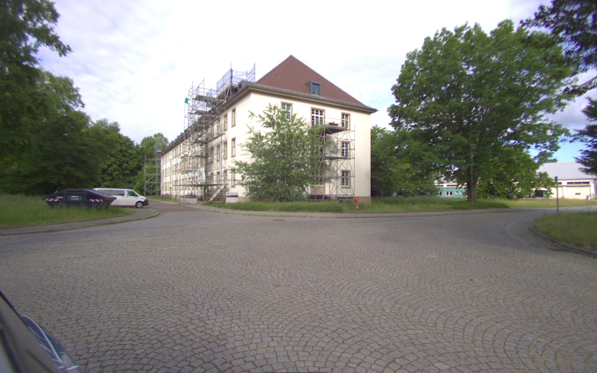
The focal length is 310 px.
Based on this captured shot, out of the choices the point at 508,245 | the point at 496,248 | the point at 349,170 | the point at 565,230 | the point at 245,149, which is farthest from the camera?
the point at 349,170

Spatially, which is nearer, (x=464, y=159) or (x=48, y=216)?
(x=48, y=216)

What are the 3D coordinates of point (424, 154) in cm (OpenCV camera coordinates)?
(1288, -294, 3046)

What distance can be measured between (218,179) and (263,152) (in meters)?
16.8

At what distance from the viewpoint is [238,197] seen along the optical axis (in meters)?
34.4

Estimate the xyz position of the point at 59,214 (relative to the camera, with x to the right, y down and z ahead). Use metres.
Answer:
(-12.27, 1.47, 16.24)

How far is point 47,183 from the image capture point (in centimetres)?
4323

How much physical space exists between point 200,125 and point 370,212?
28581 millimetres

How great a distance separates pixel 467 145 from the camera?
94.0 ft

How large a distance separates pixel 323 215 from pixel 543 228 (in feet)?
39.0

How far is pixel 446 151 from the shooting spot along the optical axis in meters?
31.6

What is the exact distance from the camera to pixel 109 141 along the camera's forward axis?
184 feet

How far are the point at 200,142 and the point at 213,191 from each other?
7.16 metres

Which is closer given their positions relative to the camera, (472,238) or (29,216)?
(472,238)

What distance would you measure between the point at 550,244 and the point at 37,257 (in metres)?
14.2

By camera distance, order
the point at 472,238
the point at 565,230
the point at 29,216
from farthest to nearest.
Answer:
the point at 29,216, the point at 565,230, the point at 472,238

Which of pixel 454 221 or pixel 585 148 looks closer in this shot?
pixel 454 221

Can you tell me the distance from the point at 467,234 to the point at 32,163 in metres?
49.1

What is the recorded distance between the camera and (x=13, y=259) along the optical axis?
672 cm

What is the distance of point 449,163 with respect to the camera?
90.7 feet

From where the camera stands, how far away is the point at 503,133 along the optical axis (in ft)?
103

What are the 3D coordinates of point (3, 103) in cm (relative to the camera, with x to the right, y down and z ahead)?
(-2551, -696, 2729)

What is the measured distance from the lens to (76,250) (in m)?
7.62
